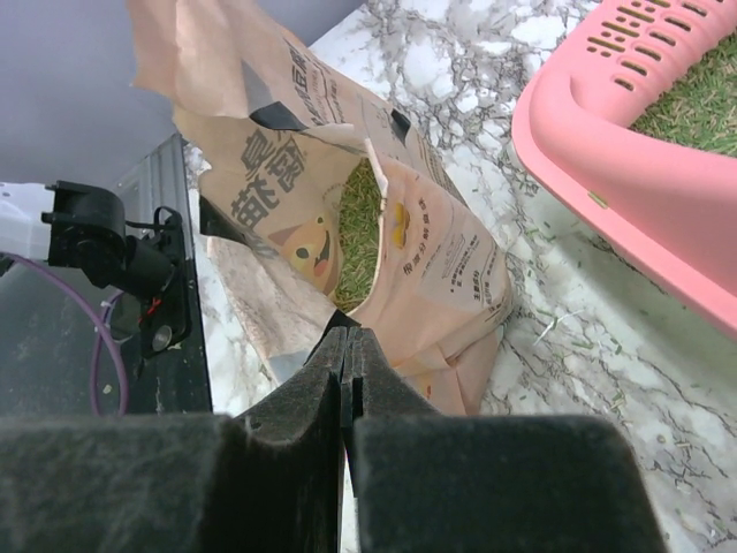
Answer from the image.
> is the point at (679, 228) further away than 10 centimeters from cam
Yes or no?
Yes.
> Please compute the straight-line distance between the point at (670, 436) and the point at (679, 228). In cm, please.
About 12.8 centimeters.
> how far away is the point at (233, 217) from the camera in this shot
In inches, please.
The point at (233, 217) sits about 8.2 inches away.
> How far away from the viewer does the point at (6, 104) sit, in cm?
Roughly 61.7 centimeters.
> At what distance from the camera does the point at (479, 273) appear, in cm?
I'd estimate 24.1 centimeters.
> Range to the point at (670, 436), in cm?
About 25.6 centimeters.
